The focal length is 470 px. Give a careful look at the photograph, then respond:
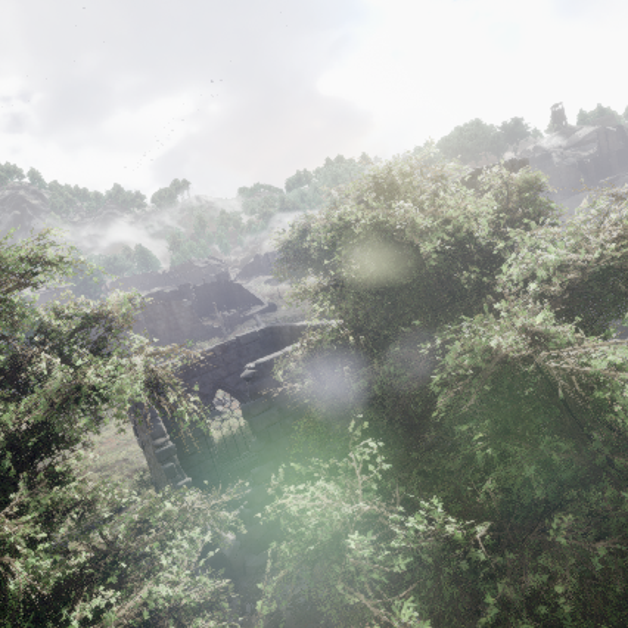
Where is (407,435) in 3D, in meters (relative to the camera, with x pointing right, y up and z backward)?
(1.63, -2.10, -8.02)

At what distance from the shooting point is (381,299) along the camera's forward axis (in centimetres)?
752

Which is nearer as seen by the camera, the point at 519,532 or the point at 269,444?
the point at 519,532

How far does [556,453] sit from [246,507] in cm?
1036

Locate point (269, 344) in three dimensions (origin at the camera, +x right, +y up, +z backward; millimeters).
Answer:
(-1685, -1190, -18586)

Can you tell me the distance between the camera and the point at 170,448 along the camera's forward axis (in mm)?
14544

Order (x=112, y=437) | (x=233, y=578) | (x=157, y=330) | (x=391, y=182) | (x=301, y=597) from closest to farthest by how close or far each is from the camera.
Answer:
(x=391, y=182) → (x=301, y=597) → (x=233, y=578) → (x=112, y=437) → (x=157, y=330)

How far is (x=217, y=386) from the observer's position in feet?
57.0

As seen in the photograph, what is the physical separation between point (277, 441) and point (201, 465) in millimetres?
5829

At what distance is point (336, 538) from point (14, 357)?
769 cm

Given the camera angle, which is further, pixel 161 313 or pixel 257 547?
pixel 161 313

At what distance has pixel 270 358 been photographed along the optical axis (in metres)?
12.4

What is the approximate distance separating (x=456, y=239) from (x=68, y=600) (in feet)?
19.3

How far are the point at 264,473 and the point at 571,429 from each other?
32.7ft

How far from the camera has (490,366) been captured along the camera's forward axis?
9.80ft

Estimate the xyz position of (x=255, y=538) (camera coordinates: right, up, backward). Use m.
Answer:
(-1.40, -5.57, -11.84)

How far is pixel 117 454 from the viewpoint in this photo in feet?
68.0

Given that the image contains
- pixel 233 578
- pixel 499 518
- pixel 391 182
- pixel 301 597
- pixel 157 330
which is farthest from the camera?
pixel 157 330

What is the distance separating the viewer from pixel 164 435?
1462 centimetres

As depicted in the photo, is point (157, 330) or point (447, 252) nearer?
point (447, 252)

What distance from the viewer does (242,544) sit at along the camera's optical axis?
1171 centimetres

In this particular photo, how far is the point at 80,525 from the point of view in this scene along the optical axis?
738cm

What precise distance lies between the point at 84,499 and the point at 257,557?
5539mm
